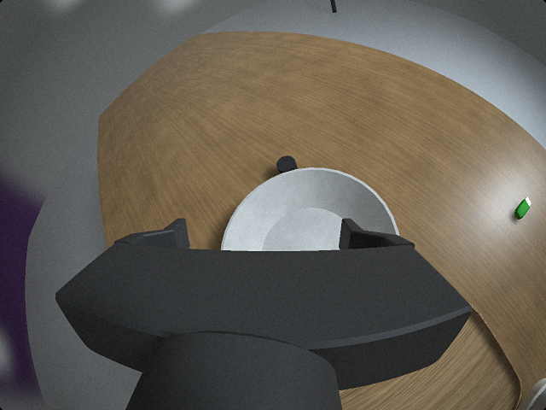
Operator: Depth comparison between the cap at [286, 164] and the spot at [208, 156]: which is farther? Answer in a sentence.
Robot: Comparing the spot at [208, 156] and the cap at [286, 164], the more distant object is the spot at [208, 156].
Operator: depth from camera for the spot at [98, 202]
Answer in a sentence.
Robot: Relative to the camera, the spot at [98, 202] sits at a depth of 1518 millimetres.
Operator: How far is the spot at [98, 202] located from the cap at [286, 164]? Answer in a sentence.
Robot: The spot at [98, 202] and the cap at [286, 164] sit about 2090 millimetres from each other.
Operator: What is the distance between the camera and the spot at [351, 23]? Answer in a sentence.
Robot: From the viewpoint of this photo, the spot at [351, 23] is 1655 millimetres away.
